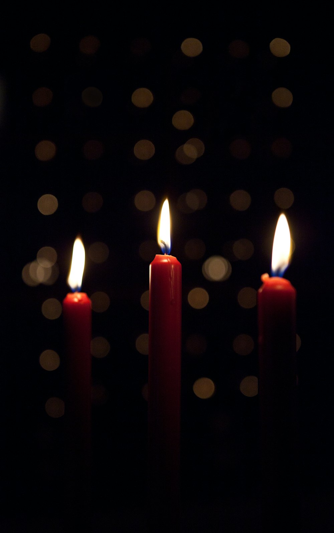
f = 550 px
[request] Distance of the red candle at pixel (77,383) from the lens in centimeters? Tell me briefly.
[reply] 38.7 cm.
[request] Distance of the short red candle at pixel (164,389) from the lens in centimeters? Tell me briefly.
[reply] 36.0 cm.
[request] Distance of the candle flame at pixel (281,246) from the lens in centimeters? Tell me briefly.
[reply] 37.2 cm.
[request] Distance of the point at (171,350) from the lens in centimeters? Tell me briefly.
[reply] 36.2 cm.
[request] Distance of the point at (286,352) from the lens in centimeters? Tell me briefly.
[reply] 32.9 cm.
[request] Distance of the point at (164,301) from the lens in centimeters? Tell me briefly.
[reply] 36.0 cm.
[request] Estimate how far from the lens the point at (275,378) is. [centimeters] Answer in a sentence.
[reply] The point at (275,378) sits about 32.8 cm away.
